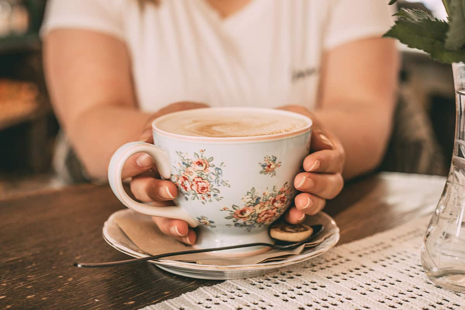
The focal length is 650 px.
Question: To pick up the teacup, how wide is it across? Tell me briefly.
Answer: About 4.8 in.

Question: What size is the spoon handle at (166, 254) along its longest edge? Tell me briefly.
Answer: Probably 5.0 in.

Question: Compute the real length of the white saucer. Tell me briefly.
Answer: 6.0 in.

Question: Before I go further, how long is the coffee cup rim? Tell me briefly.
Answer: Approximately 4.1 in.

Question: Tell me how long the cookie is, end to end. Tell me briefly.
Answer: Around 1.2 in long.

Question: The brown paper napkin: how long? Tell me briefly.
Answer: 5.7 in.

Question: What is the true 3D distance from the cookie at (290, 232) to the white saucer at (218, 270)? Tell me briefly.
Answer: About 3.0 in apart.

